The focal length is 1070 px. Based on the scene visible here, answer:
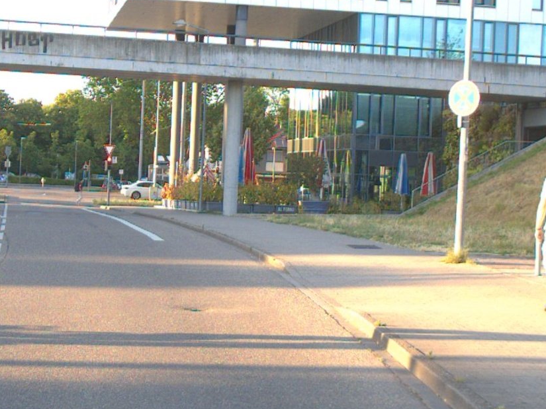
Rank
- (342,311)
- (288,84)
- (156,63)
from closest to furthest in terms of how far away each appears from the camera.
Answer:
(342,311) → (156,63) → (288,84)

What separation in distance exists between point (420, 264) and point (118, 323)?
8.65 metres

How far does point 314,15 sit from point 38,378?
52616 mm

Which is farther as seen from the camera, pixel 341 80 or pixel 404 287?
pixel 341 80

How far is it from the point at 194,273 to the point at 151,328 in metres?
6.33

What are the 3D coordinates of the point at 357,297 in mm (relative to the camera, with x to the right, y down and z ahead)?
(1088, 1155, 14230)

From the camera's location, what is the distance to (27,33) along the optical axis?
42109 mm

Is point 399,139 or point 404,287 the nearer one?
point 404,287

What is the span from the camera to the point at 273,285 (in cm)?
1560

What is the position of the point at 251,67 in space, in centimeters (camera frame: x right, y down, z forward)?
(-88, -545, 4439)

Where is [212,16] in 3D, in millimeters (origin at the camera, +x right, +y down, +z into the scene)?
(-3428, -10191, 60560)

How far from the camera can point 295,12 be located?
58.0m

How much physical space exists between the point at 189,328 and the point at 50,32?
37023 millimetres

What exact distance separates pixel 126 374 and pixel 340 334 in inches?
122

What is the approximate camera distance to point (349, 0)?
5735cm

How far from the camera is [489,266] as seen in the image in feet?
60.7

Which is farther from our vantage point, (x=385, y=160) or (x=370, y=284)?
(x=385, y=160)

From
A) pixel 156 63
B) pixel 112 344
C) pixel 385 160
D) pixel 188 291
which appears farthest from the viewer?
pixel 385 160

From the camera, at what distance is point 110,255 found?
20.6m

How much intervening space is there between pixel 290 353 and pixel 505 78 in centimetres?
3928

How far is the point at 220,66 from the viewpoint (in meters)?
44.1

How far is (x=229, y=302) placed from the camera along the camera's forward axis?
43.7 ft

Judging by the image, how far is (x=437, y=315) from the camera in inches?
459
